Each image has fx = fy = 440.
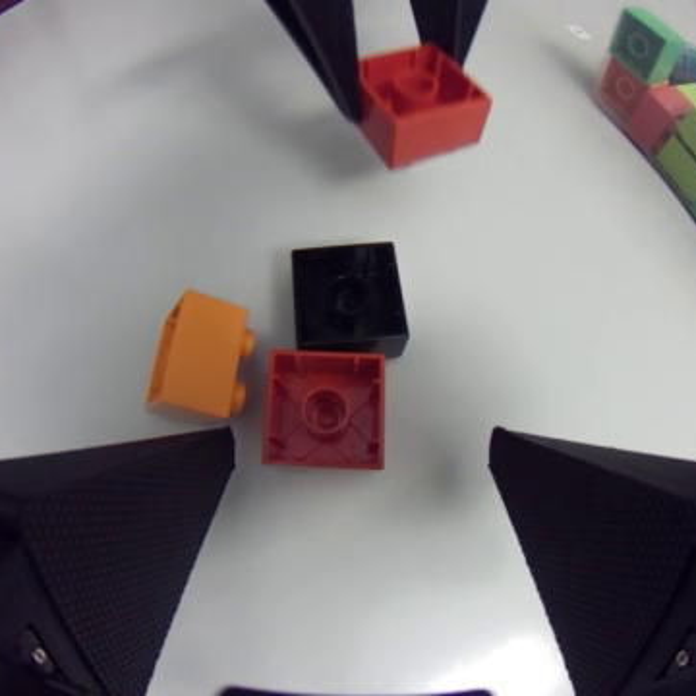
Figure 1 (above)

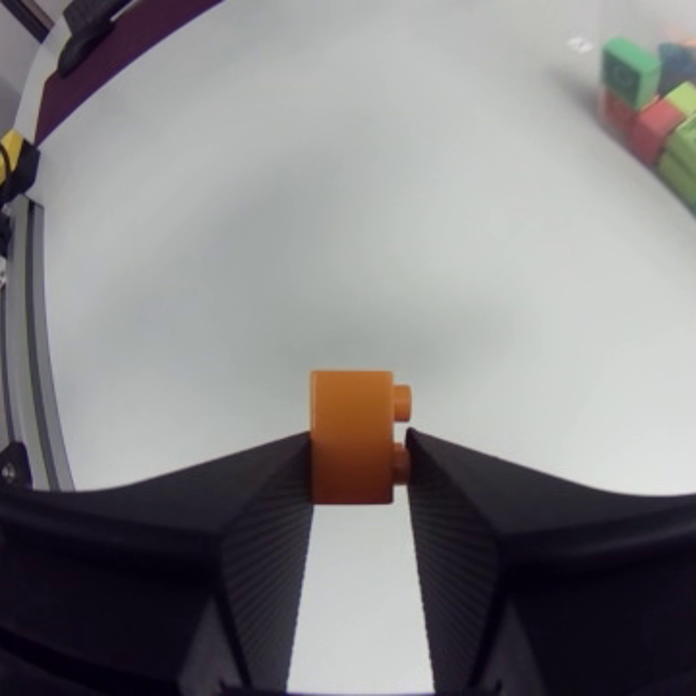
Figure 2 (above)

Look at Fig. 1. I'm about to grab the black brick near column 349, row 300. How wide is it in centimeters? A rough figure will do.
About 3 cm, judging by the image.
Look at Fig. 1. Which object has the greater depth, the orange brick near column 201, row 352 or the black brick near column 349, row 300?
It's the black brick.
